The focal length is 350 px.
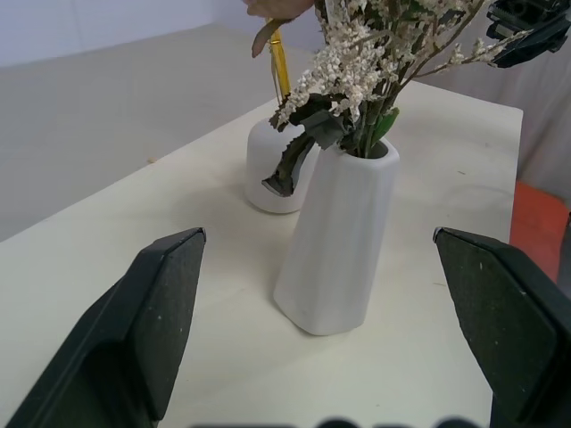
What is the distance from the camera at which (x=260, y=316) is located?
25.9 cm

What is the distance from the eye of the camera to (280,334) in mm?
249

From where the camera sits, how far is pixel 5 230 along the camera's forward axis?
293 mm

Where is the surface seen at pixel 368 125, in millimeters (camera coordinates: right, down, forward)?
(42, -47, 180)

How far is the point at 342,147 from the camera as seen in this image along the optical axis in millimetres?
194

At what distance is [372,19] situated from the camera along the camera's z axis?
146 mm

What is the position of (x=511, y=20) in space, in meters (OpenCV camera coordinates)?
(0.196, -0.170, 0.300)

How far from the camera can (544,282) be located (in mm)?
68

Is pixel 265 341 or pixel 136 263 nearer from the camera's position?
pixel 136 263

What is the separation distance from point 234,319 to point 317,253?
83 millimetres

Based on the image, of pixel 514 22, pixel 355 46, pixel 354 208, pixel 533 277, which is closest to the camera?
pixel 533 277

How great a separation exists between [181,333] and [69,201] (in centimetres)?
31.0

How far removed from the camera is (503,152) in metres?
0.519

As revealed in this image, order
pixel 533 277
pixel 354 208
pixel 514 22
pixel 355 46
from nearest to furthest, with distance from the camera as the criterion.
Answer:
1. pixel 533 277
2. pixel 355 46
3. pixel 354 208
4. pixel 514 22

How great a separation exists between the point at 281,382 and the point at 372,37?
202 millimetres

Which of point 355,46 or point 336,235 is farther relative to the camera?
point 336,235

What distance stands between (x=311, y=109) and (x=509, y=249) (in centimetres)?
10.3

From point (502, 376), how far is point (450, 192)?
1.262 feet

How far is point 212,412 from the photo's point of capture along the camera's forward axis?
20.7 cm

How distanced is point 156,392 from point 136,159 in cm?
37.5

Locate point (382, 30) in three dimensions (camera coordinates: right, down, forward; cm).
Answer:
(4.0, -7.7, 14.5)

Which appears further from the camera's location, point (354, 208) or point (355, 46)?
point (354, 208)

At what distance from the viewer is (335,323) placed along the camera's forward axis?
252 millimetres
